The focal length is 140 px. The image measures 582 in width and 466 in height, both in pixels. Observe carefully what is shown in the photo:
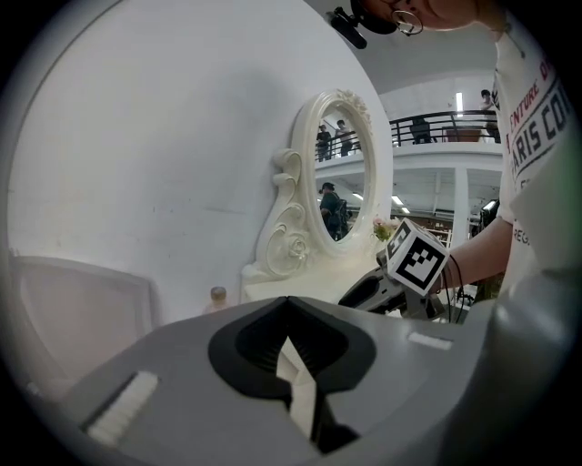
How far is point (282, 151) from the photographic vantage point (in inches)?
11.98

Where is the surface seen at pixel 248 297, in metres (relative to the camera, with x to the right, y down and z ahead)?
(-0.084, 0.138, 0.261)

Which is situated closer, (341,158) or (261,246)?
(261,246)

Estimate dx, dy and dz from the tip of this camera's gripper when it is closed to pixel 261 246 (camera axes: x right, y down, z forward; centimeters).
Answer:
(-7.2, -1.8, 19.8)

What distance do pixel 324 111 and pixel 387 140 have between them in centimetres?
95.1

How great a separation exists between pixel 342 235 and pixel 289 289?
376 mm

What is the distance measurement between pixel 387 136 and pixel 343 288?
4.213 ft

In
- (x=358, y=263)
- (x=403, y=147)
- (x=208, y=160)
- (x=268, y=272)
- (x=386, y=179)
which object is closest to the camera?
(x=208, y=160)

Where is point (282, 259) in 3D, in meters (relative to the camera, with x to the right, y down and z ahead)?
(-0.017, 0.072, 0.333)

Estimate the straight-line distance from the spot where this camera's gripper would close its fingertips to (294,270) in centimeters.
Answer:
25.4

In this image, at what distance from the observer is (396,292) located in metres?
0.145

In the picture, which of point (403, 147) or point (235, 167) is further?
point (403, 147)

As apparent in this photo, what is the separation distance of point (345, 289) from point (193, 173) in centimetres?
43.8

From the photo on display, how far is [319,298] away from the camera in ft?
0.908

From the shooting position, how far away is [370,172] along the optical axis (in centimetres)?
63.7

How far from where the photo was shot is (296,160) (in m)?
0.309

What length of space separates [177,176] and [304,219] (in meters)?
0.301

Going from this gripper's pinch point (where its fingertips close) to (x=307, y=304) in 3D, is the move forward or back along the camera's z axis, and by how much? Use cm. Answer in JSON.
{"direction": "back", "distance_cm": 2.0}

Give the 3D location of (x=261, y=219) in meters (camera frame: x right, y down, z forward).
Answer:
(-0.068, -0.026, 0.327)

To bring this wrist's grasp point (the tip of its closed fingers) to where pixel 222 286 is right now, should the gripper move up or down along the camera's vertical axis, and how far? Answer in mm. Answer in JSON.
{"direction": "down", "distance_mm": 76}

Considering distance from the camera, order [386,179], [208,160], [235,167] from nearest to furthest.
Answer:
[208,160], [235,167], [386,179]

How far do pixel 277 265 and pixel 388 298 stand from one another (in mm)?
239

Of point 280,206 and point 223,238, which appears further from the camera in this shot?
point 280,206

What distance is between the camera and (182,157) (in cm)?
20.8

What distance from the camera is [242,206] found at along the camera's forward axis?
29.7 centimetres

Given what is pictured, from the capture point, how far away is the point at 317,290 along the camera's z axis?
1.019 ft

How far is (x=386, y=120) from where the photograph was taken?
899 mm
